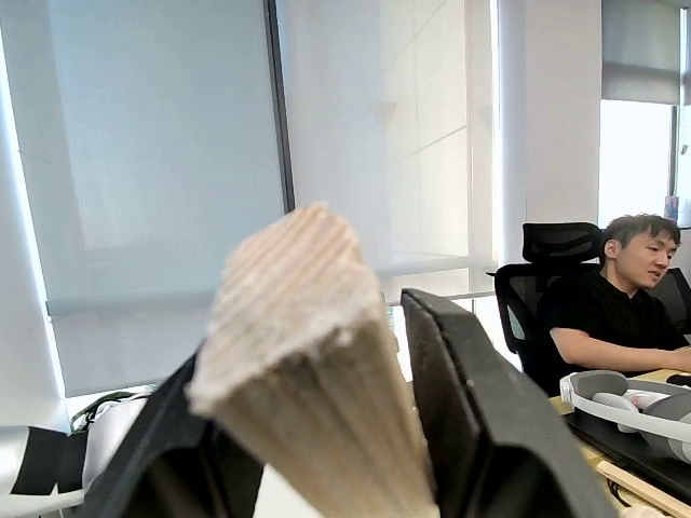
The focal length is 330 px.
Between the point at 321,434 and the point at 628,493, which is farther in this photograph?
the point at 628,493

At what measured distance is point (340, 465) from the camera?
0.209 ft

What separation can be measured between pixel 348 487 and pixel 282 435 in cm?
2.0

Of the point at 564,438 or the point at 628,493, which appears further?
the point at 628,493

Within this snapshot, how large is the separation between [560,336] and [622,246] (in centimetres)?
37.5

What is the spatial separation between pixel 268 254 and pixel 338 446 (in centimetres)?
4.3

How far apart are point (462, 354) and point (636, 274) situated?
134.7 centimetres

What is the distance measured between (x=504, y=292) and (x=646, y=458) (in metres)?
0.73

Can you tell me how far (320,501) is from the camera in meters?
0.07

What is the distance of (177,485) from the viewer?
0.06 m

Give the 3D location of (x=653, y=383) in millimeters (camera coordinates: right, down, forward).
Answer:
(636, 219, 669)

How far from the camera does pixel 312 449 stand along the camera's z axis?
0.200 feet

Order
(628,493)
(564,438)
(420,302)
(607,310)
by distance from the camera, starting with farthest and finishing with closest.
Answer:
1. (607,310)
2. (628,493)
3. (420,302)
4. (564,438)

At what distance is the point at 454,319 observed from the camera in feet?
0.23

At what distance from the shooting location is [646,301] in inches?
42.36

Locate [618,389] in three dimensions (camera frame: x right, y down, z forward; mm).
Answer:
(563, 230, 674)

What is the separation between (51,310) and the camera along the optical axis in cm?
129.0

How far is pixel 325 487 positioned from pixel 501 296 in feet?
4.25

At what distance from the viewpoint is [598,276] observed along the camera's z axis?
1106 mm

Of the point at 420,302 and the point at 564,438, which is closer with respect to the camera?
the point at 564,438

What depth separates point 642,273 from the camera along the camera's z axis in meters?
1.04

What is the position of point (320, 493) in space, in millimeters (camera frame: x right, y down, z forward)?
(-5, 43, 66)

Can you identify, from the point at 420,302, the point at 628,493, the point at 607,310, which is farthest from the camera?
the point at 607,310
